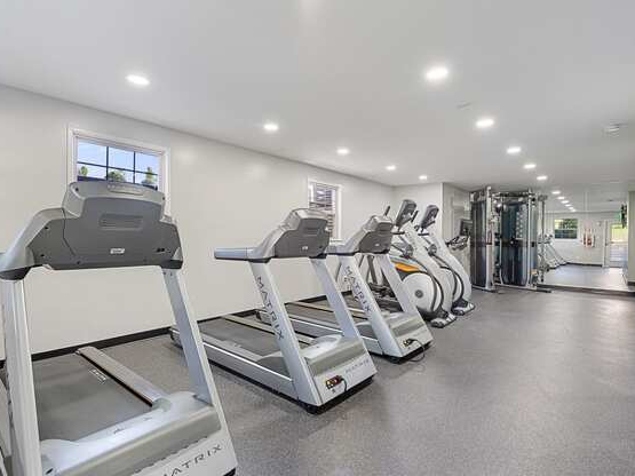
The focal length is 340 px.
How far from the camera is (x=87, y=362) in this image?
270 cm

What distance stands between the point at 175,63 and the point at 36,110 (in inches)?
63.1

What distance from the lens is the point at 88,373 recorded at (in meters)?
2.48

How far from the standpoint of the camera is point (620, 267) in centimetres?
825

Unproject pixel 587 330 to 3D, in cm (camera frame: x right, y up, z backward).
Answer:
(346, -118, -444)

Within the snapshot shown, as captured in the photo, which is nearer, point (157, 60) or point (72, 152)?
point (157, 60)

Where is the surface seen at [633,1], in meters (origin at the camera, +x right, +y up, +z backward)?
(1.69, 1.27, -1.87)

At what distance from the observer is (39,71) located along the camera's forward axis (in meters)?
2.58

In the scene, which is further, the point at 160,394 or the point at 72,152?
the point at 72,152

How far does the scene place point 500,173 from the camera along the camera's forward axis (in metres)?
6.61

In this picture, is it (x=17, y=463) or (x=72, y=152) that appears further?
(x=72, y=152)

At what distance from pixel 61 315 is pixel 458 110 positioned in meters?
4.36

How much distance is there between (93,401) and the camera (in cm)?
209

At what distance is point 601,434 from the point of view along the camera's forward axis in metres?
2.09

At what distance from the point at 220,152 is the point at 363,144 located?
1.98 metres

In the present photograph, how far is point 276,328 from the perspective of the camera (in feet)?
7.93

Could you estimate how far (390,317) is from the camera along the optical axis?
364 centimetres

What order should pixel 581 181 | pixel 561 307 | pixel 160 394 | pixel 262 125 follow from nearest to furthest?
pixel 160 394 < pixel 262 125 < pixel 561 307 < pixel 581 181

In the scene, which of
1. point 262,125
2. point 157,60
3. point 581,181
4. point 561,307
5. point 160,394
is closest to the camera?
point 160,394

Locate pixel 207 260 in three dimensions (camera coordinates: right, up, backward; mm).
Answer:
(-1438, -290, -4324)

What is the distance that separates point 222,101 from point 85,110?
1425mm

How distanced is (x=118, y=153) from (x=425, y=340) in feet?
12.7

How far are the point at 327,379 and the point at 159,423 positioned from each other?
1.16m
